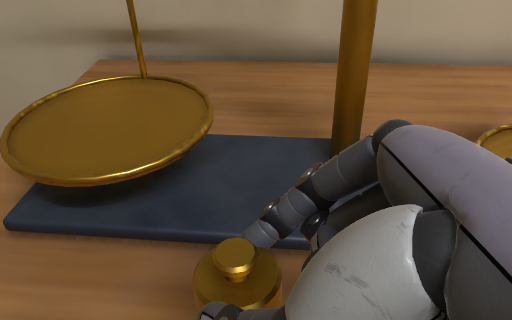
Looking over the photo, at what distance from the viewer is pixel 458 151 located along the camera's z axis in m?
0.089

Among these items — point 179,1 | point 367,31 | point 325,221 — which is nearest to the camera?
point 325,221

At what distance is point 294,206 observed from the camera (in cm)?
15.2

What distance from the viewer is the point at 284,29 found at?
0.582 meters

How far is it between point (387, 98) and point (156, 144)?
1.000 ft

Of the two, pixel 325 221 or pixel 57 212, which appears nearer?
pixel 325 221

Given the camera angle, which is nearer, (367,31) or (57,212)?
(367,31)

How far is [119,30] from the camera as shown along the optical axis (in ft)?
2.005

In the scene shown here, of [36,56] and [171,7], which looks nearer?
[171,7]

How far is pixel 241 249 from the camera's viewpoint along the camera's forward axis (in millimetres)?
145

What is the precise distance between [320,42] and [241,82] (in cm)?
13.4

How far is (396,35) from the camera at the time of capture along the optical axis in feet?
1.869

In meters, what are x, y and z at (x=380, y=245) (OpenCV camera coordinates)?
(0.023, 0.016, 0.078)

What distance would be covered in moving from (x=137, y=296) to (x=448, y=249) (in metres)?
0.248

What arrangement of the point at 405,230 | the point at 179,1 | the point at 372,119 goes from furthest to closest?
the point at 179,1 → the point at 372,119 → the point at 405,230

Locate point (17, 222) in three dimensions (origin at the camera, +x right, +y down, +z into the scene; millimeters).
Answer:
(-186, 49, 324)

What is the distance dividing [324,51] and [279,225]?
1.579ft

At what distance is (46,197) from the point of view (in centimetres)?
34.5

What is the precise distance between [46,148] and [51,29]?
0.395 metres

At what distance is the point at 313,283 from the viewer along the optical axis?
0.086 metres

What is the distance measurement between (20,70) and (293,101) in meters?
0.464

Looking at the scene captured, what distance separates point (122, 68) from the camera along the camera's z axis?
59.6cm

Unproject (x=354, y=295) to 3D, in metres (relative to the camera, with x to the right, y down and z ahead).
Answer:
(0.019, 0.026, 0.078)
